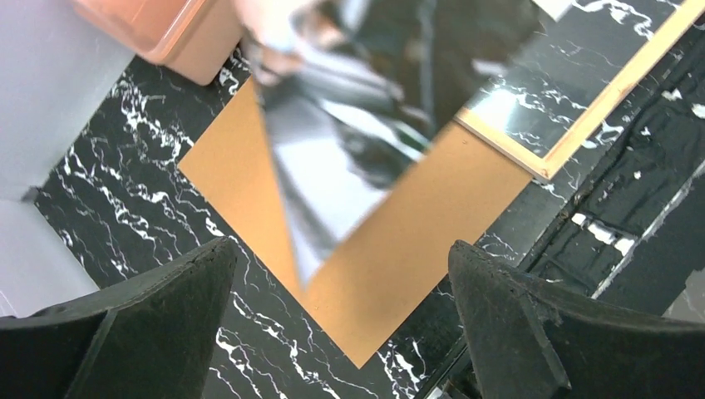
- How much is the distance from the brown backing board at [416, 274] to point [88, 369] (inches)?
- 15.3 in.
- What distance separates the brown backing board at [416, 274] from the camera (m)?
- 0.426 m.
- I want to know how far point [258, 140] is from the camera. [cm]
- 52.6 cm.
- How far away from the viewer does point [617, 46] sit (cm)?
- 40.5 cm.
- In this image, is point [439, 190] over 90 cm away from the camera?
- No.
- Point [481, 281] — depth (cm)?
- 11.4 cm.
